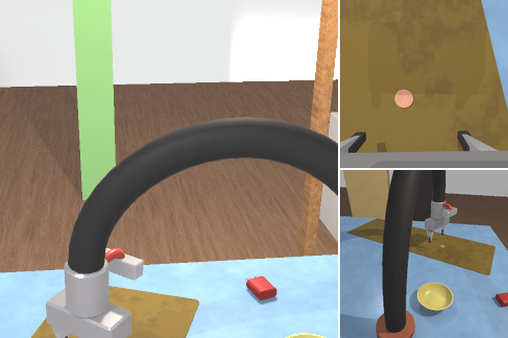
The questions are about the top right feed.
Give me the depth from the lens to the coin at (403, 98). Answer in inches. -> 6.2 in
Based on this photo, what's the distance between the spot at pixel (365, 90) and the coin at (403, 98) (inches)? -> 1.8 in
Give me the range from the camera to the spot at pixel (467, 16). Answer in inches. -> 5.9 in
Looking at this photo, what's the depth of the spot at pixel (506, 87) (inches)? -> 6.2 in
